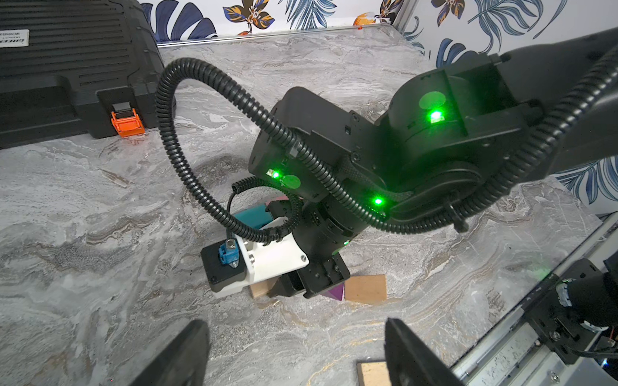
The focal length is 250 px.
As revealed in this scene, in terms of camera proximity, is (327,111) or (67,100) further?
(67,100)

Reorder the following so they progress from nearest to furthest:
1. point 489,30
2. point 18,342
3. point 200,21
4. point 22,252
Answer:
1. point 18,342
2. point 22,252
3. point 200,21
4. point 489,30

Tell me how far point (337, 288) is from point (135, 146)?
0.372 meters

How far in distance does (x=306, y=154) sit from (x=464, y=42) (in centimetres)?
77.3

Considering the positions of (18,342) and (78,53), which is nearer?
(18,342)

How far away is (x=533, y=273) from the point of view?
43.2 centimetres

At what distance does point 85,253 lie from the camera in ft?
0.975

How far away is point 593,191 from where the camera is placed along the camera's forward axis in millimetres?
569

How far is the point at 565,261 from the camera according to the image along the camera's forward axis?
0.460 m

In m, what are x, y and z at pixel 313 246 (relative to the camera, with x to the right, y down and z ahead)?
(0.003, 0.048, 0.240)

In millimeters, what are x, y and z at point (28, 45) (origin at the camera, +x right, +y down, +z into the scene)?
(-411, -201, 344)

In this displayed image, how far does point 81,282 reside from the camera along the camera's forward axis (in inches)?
11.07

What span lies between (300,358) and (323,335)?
0.124ft

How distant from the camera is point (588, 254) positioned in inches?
18.85

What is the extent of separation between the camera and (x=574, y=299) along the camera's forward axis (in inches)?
15.26

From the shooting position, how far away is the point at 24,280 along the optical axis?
0.886 feet

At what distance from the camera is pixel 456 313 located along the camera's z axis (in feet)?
1.203

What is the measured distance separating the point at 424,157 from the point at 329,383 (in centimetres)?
27.1

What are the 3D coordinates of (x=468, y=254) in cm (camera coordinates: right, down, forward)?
(26.2, 9.4, 42.5)

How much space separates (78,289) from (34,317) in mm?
42

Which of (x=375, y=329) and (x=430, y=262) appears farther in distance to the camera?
(x=430, y=262)

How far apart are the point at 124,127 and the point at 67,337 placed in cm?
26.6

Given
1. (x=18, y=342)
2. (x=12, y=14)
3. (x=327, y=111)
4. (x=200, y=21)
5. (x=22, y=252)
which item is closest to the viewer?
(x=327, y=111)
